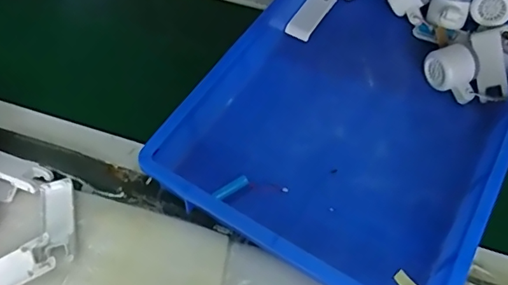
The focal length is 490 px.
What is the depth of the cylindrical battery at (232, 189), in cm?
59.9
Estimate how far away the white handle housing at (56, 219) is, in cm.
56.8
